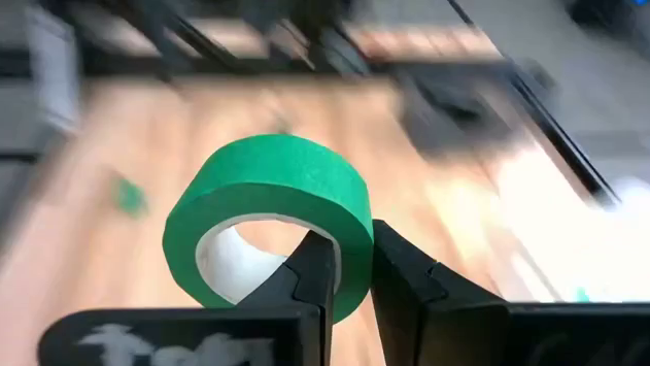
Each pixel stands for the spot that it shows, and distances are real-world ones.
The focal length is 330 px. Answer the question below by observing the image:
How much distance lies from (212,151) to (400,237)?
1.376ft

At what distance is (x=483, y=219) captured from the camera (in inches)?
16.80

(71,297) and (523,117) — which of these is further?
(523,117)

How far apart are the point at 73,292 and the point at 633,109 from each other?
298.5 centimetres

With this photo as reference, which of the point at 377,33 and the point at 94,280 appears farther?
the point at 377,33

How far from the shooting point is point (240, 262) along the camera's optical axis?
0.12 meters

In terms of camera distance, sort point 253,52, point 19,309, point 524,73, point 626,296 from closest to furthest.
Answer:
point 19,309 → point 626,296 → point 524,73 → point 253,52

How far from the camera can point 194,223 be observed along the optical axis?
87 millimetres

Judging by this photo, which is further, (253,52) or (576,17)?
(576,17)

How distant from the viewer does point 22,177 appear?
1.347 ft

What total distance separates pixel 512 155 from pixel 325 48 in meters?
0.35

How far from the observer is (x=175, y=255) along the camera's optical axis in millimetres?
93

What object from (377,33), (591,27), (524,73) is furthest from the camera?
(591,27)

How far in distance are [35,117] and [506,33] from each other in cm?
315.4

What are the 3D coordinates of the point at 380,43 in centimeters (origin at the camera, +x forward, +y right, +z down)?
(69.3, 11.5, -28.8)

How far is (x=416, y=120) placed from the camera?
0.48m

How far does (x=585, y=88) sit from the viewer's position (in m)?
2.29

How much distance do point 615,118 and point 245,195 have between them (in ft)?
9.12

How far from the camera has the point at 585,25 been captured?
2.82m

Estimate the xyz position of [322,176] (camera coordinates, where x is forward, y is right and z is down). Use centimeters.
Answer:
(8.5, -0.1, -0.2)

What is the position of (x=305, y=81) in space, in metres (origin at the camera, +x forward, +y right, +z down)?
(0.587, -0.034, -0.176)

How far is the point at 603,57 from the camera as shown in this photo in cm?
257.5

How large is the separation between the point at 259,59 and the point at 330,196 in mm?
549
